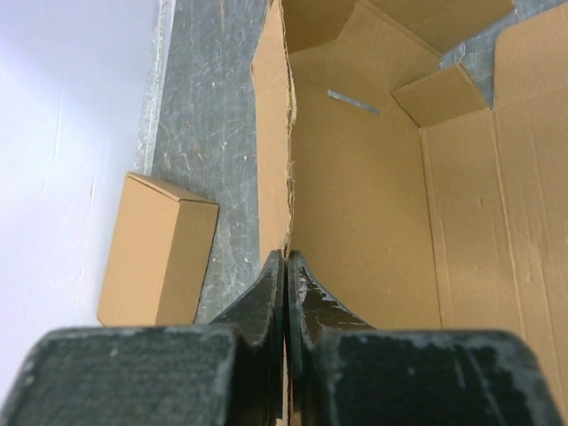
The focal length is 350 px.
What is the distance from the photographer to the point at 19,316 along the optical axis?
1.743 ft

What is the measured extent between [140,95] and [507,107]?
58.1 cm

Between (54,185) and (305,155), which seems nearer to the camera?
(305,155)

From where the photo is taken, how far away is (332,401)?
30mm

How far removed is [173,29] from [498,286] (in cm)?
65.8

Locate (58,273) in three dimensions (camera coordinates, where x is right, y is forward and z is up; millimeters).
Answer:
(-378, 560, -100)

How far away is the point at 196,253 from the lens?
1.603 feet

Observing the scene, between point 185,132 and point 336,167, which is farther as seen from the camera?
point 185,132

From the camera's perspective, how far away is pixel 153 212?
0.497m

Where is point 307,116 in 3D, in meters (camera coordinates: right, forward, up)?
(0.012, 0.222, 0.061)

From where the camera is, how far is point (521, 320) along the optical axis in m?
0.251

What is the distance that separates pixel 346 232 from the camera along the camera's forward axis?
23.6cm

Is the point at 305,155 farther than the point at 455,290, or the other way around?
the point at 455,290

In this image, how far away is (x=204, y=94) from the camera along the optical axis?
548mm

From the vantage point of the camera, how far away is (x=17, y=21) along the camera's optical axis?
19.43 inches

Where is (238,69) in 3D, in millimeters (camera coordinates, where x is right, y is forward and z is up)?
(-74, 497, 206)

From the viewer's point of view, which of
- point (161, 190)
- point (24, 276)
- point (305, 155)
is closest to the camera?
point (305, 155)

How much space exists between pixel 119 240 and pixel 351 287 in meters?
0.457

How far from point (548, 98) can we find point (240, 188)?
341 mm

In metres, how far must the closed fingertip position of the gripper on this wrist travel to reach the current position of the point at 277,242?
0.007

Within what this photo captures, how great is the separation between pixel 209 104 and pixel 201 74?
0.209 feet

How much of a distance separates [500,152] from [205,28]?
49.3cm

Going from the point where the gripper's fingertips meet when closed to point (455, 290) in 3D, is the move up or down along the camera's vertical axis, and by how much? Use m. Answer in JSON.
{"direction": "down", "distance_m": 0.045}

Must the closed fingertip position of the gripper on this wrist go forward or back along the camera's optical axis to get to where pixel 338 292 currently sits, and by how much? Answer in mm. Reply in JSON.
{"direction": "forward", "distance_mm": 78}

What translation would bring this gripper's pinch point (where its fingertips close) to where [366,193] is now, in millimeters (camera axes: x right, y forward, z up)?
(59, 104, 33)

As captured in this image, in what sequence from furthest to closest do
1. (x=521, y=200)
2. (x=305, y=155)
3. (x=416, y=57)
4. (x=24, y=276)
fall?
(x=24, y=276)
(x=416, y=57)
(x=521, y=200)
(x=305, y=155)

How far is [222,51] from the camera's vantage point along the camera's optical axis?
526mm
